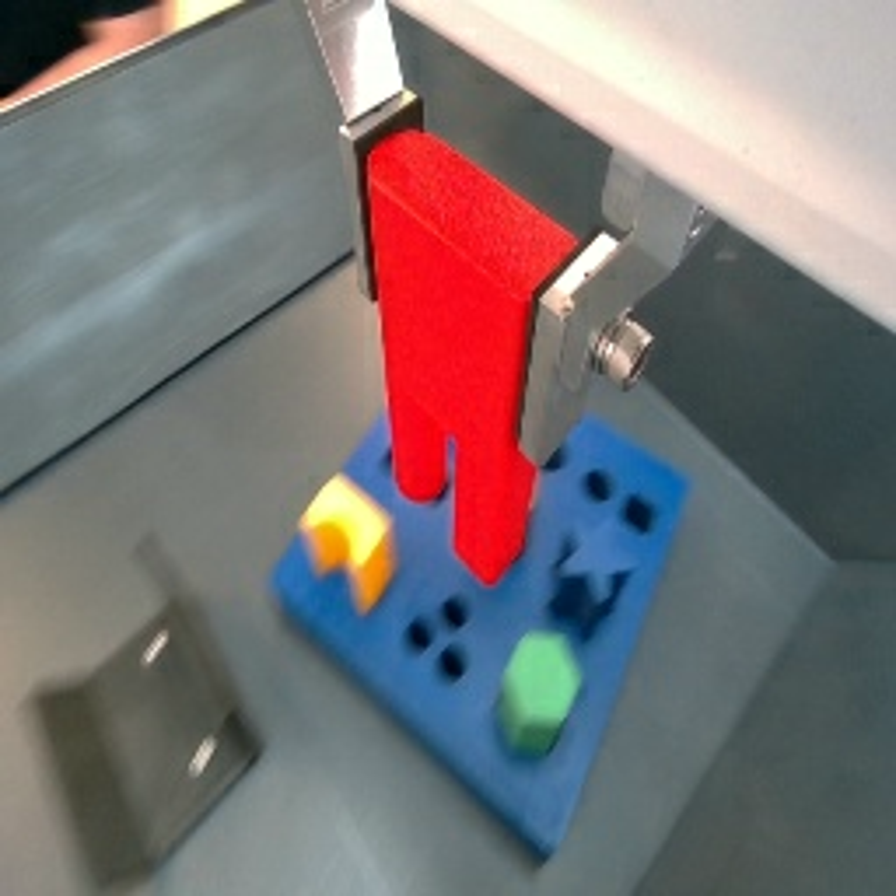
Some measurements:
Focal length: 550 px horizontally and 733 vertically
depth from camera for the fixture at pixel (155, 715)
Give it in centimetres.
38.7 centimetres from the camera.
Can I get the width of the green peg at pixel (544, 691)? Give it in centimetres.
Roughly 3.8 centimetres.
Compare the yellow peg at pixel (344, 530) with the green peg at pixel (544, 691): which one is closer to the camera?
Going with the green peg.
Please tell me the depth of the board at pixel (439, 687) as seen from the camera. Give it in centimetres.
Around 35.1 centimetres.
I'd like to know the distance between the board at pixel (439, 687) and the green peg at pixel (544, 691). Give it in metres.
About 0.079 metres apart.
